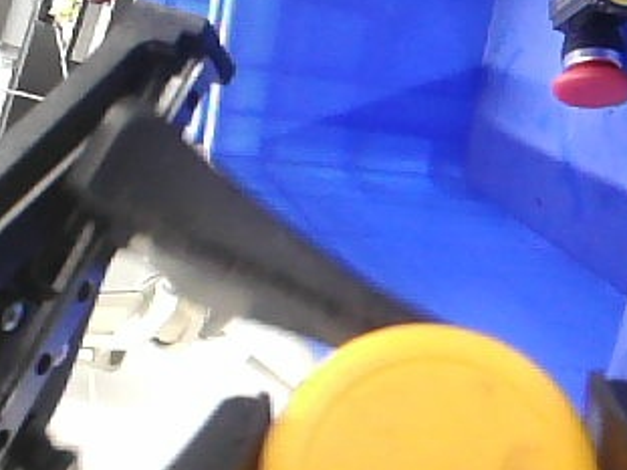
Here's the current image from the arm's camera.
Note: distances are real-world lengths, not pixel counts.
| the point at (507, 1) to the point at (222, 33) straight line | 16.5 centimeters |
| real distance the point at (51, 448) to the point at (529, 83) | 38.6 centimeters |
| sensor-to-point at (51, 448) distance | 21.6 centimeters |
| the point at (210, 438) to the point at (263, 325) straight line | 8.8 centimeters |
